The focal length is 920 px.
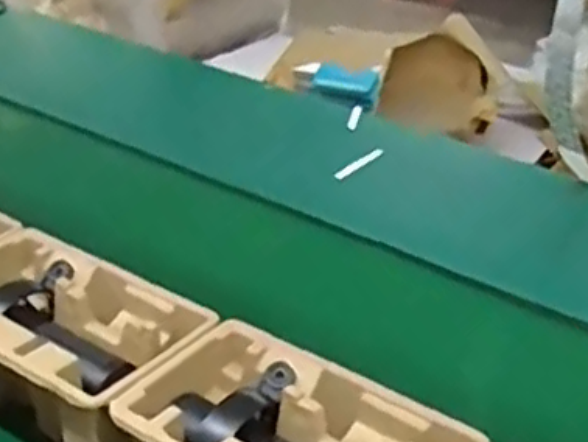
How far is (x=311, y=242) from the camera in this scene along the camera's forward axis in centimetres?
118.2

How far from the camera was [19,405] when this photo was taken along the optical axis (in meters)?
0.761

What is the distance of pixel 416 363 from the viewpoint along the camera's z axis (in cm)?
114.4

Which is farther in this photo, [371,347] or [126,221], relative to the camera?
[126,221]

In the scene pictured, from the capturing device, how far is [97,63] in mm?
1587

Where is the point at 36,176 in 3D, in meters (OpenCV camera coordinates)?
(-0.507, -0.087, 1.792)

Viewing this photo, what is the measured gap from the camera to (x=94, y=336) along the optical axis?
0.747m

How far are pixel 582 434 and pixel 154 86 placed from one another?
37.84 inches

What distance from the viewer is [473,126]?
7.044ft

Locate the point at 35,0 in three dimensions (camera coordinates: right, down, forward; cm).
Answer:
(-50.5, -42.8, 178.6)

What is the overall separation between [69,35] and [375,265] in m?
0.855

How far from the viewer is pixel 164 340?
2.368 ft

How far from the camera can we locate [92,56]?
159.5cm

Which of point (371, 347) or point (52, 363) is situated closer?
point (52, 363)

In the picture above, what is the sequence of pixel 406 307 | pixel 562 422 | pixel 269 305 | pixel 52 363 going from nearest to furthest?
pixel 52 363, pixel 562 422, pixel 406 307, pixel 269 305

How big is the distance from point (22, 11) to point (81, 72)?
285mm

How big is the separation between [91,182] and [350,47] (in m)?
0.920

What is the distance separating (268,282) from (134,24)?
0.949 metres

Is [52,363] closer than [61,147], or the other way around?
[52,363]

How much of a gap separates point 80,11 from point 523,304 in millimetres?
1169

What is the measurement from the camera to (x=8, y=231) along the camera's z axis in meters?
0.825

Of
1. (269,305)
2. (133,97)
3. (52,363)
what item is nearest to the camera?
(52,363)

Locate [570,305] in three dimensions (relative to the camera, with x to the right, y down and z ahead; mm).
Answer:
(301, 93, 1013)
